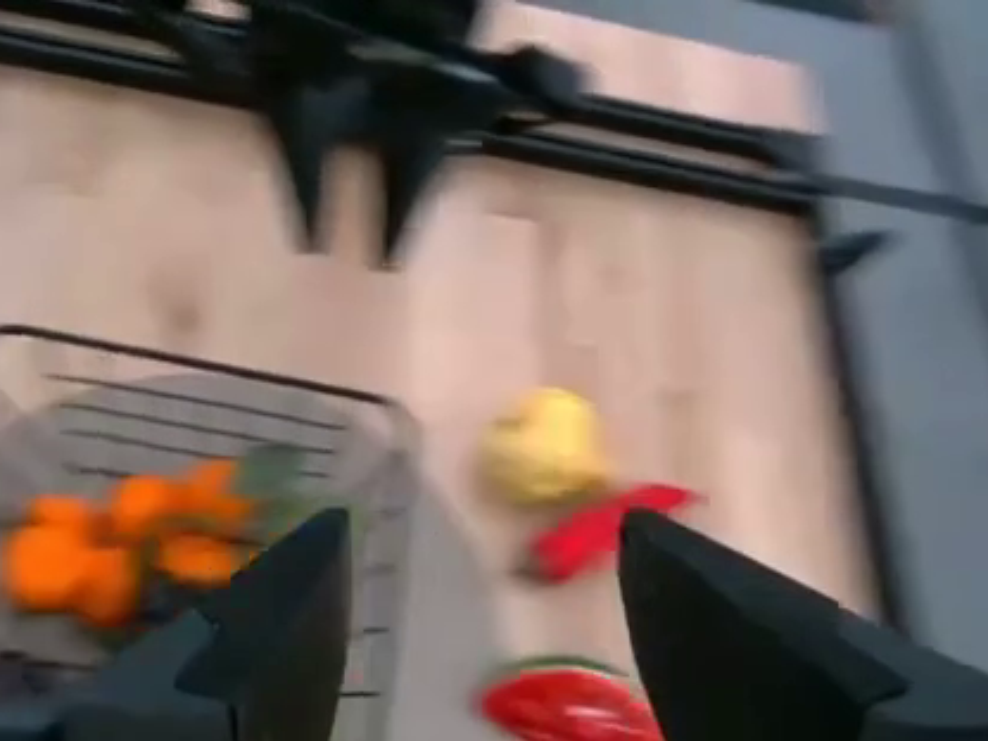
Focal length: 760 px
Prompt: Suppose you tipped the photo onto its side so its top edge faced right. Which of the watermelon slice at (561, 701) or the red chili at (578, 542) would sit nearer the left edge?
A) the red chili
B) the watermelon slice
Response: B) the watermelon slice

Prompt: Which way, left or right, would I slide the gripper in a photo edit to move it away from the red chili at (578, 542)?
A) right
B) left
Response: B) left

